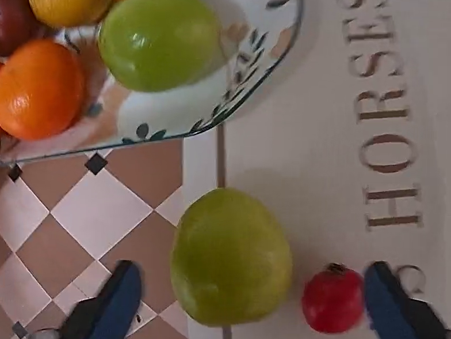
Placing cropped thumbnails of the loose green apple and the small red fruit at <332, 298> side by side in their original left-to-right order, which would be at the right end, the small red fruit at <332, 298> or the loose green apple?

the small red fruit

If a robot mixed up left and right and fetched what it thought was the left one of the small red fruit at <332, 298> and the loose green apple in this image, which would it bring, the small red fruit at <332, 298> or the loose green apple?

the small red fruit

